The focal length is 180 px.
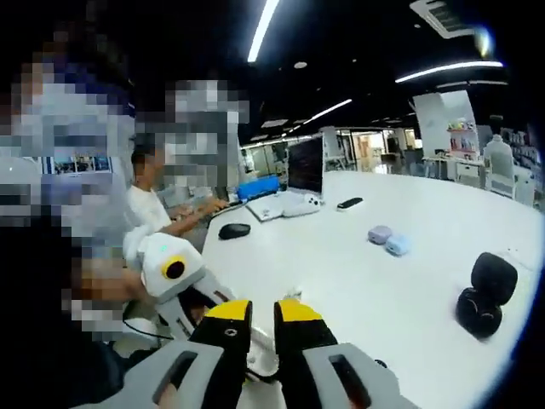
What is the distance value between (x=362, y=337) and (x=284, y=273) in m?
0.18

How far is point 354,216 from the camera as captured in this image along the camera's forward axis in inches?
18.79

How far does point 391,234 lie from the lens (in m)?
0.30

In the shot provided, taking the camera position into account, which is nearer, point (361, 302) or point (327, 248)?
point (361, 302)

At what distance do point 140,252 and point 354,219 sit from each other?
48.4 cm

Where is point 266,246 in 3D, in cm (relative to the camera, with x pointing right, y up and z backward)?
(0.0, -7.4, -42.5)

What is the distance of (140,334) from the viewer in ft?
0.88

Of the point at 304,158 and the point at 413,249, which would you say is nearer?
the point at 413,249

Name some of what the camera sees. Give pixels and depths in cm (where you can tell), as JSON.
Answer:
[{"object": "black open case", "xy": [484, 295]}, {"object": "monitor", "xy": [305, 166], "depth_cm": 73.7}, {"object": "seated person", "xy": [152, 209]}]

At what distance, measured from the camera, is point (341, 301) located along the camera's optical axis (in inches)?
8.31

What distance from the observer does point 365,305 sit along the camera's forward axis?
18.8 cm

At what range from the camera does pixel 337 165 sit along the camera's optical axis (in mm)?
5314

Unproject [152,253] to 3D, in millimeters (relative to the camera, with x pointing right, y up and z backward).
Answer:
(-115, -38, -154)

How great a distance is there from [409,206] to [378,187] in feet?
0.99

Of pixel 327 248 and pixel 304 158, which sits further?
pixel 304 158

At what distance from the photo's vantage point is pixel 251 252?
411mm

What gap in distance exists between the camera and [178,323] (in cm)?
15.6
